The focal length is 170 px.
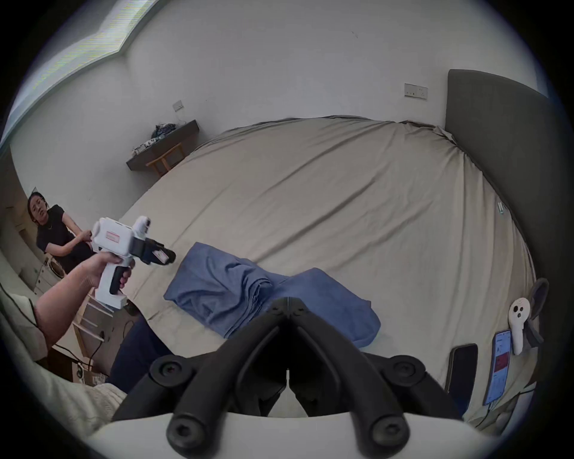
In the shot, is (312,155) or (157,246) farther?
(312,155)

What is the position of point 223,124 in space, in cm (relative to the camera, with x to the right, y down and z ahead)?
(-62.6, -103.9, 138.8)

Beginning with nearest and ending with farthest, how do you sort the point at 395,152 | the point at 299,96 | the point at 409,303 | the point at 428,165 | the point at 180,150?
the point at 409,303, the point at 428,165, the point at 395,152, the point at 299,96, the point at 180,150

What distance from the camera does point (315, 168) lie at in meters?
0.572

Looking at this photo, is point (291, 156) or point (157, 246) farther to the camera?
point (291, 156)

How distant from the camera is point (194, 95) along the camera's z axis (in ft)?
3.834

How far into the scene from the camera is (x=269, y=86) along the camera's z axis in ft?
3.313

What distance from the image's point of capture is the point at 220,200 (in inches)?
22.30

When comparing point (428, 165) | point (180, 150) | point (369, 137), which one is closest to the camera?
point (428, 165)

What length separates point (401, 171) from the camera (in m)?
0.483

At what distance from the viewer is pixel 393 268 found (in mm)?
286

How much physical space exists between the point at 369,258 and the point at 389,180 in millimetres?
298

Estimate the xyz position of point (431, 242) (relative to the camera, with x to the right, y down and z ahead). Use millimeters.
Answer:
(328, 29, 294)

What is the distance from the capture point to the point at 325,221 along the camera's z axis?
402mm

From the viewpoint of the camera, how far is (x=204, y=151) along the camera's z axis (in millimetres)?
1093

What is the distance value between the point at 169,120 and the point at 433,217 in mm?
2501

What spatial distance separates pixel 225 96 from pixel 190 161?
72.0 cm

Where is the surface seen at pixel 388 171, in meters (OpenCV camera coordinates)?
(0.347, -0.201, 0.492)

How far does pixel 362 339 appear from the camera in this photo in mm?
198

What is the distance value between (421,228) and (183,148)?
6.563ft

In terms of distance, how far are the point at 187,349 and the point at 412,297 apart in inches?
17.73

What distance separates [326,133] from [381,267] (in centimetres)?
79.3

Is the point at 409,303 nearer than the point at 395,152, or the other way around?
the point at 409,303
